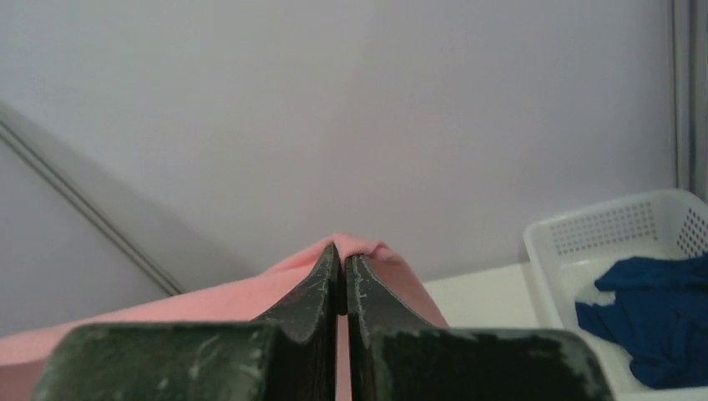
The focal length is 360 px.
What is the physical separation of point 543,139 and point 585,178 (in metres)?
0.12

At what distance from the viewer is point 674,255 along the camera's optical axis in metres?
0.62

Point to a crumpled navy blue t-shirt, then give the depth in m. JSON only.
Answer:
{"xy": [651, 322], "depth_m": 0.516}

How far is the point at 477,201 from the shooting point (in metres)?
0.72

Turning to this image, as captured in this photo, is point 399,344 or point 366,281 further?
point 366,281

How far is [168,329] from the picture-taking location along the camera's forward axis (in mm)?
34

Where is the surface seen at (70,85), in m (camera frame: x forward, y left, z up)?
(0.714, 0.568, 0.235)

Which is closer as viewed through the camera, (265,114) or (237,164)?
(265,114)

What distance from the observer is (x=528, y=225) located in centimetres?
72.8

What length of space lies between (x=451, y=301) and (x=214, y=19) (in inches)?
27.54

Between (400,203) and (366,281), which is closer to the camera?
(366,281)

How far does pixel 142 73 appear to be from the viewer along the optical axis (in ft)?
2.21

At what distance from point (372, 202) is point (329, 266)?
2.120ft

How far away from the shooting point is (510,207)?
0.71 m

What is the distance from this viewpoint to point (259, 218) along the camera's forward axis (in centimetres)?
84.1

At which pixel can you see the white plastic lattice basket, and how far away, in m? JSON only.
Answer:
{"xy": [601, 225], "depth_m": 0.669}

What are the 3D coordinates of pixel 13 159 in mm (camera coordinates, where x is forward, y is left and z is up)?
(803, 767, 97)

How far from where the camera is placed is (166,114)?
0.72m

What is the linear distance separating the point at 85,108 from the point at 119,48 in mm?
178
